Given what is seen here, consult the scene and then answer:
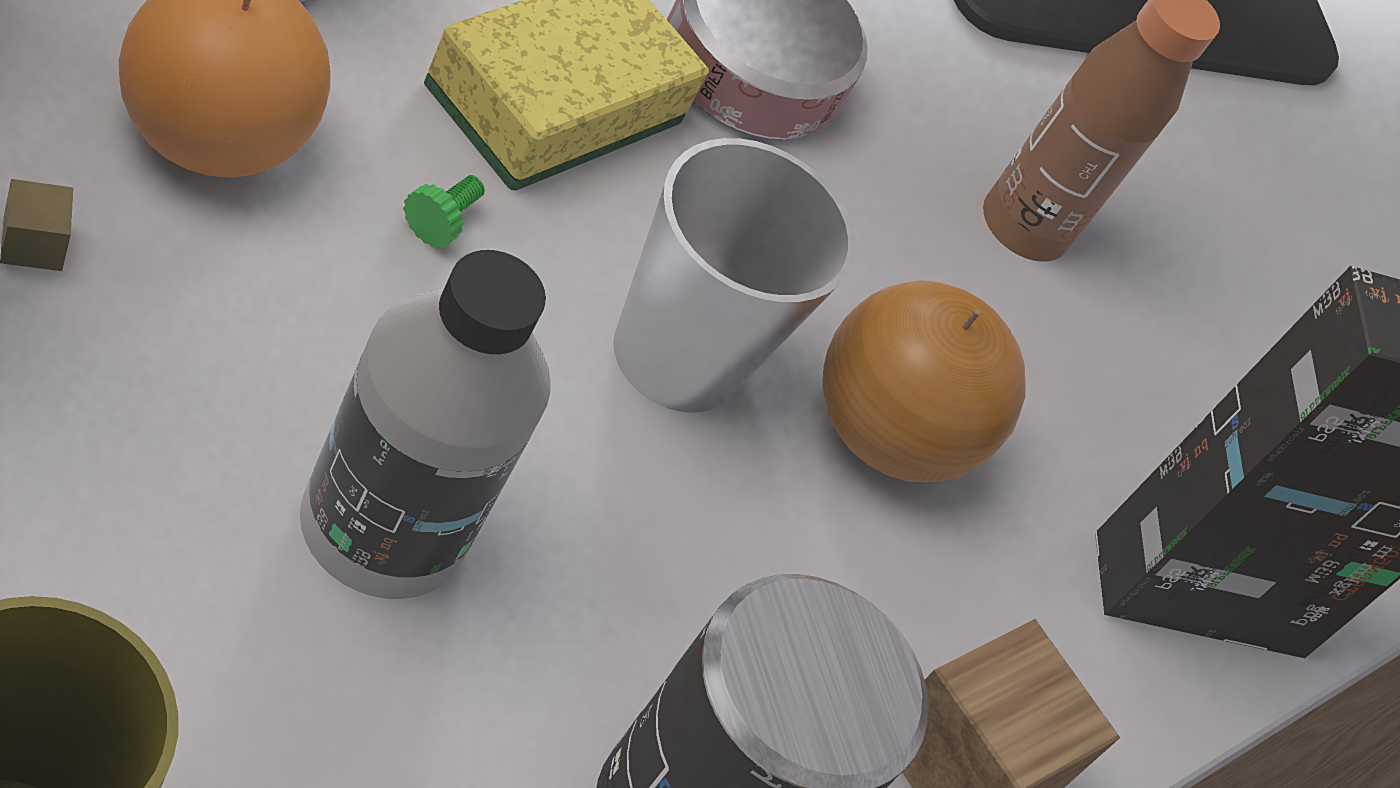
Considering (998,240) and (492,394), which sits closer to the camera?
(492,394)

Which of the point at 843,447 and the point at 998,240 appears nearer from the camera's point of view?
the point at 843,447

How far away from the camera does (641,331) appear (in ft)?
2.730

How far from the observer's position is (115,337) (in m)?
0.783

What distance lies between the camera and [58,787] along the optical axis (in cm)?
67.2

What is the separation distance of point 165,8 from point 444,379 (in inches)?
8.14

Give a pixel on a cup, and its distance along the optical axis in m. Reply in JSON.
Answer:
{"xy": [751, 241], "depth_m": 0.855}

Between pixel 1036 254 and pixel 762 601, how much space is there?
1.121 feet

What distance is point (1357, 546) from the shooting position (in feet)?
2.734

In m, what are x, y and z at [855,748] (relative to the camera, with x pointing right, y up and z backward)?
(0.046, -0.105, -0.663)

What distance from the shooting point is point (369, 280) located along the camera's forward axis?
838 mm

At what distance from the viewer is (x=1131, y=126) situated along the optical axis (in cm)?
90.8

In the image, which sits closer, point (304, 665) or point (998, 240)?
point (304, 665)

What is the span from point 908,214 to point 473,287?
0.335 meters

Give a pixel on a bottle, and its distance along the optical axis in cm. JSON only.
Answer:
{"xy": [1098, 129], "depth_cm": 91.4}

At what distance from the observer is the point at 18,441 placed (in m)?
0.746

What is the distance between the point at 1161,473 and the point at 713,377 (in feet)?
0.580

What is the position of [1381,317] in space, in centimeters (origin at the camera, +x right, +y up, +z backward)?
(22.9, 2.6, -75.2)

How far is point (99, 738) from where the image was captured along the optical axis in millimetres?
639
